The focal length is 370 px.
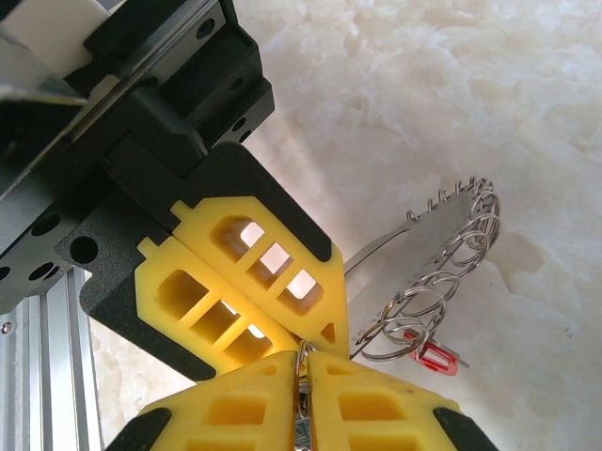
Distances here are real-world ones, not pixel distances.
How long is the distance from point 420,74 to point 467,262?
150mm

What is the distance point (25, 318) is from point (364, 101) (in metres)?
0.330

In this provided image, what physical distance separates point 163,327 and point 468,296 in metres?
0.168

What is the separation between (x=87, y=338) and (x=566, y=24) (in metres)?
0.409

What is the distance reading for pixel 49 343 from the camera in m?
0.290

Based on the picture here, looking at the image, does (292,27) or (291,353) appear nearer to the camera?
(291,353)

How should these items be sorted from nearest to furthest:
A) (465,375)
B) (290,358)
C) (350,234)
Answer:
(290,358), (465,375), (350,234)

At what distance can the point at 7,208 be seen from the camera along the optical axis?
0.266 ft

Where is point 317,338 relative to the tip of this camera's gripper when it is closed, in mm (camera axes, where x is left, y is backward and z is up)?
(-4, -9, 5)

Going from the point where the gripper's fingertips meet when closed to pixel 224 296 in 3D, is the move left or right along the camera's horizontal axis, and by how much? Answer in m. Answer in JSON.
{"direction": "left", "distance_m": 0.020}

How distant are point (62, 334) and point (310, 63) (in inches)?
11.81

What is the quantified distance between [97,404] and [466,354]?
241 millimetres

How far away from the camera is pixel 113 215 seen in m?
0.086

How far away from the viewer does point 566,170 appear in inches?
8.29

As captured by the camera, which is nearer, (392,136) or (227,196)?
(227,196)

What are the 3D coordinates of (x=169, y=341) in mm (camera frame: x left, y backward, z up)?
(33, -93, -28)

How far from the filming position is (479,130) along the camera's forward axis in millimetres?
239

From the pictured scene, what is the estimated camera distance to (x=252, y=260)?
9.3 cm

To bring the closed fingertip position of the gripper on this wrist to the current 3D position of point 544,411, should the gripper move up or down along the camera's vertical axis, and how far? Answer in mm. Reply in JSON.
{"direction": "down", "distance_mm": 50}

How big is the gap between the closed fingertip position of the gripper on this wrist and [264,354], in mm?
18

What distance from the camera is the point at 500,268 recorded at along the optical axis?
20.2cm

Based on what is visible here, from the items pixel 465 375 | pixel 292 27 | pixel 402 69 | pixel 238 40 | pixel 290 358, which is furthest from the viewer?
pixel 292 27

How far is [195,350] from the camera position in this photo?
0.095 metres

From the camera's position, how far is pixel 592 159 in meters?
0.209

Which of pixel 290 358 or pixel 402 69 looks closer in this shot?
pixel 290 358

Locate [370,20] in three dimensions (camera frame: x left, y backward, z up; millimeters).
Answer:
(-59, -313, 179)

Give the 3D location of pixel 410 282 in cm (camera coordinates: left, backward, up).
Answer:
(-5.5, -18.7, -2.7)
